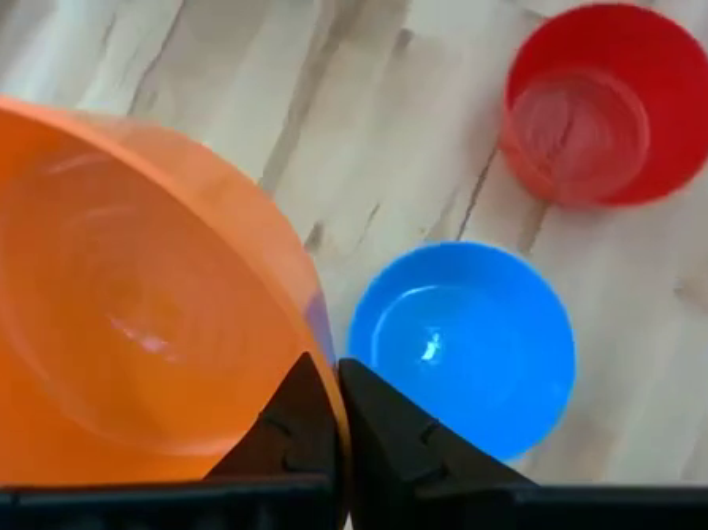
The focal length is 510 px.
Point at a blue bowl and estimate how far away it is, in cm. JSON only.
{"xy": [463, 333], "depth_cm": 31.1}
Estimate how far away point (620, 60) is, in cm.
31.2
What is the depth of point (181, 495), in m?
0.035
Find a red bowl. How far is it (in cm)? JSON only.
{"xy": [613, 105], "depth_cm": 32.1}
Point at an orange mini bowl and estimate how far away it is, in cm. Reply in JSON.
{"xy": [54, 321], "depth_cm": 13.9}
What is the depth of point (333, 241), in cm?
32.2
